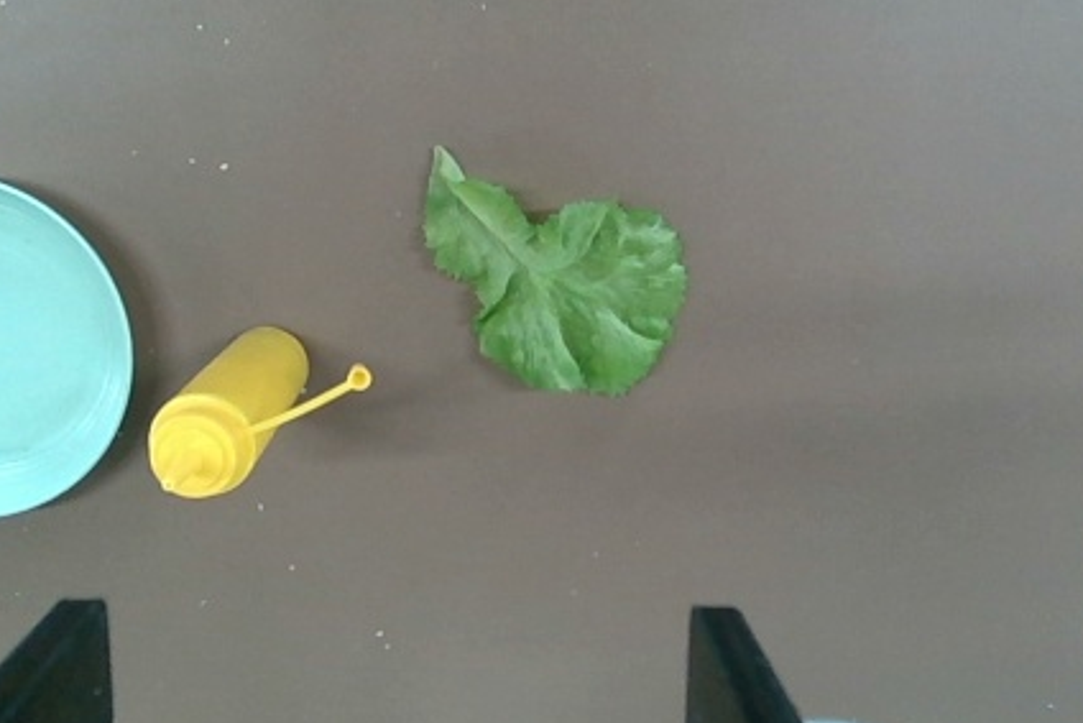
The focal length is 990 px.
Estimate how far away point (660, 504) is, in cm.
58.6
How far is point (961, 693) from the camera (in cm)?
60.5
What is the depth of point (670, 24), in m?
0.540
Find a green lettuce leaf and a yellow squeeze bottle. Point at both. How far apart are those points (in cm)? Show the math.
Green lettuce leaf: pixel (578, 289), depth ≈ 55.6 cm
Yellow squeeze bottle: pixel (215, 430), depth ≈ 42.2 cm
Gap in the image plane ≈ 17.8 cm
Depth gap = 55.6 − 42.2 = 13.4 cm
Total distance = √(gap in the image plane² + depth gap²) = √(17.8² + 13.4²) = 22.3 cm
